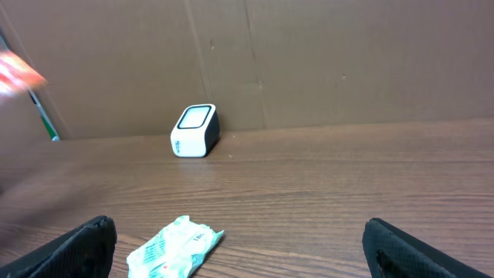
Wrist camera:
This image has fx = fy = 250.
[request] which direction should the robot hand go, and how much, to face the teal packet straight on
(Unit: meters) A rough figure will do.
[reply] 0.09 meters to the left, then 0.18 meters down
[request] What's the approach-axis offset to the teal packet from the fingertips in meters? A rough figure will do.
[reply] 0.14 meters
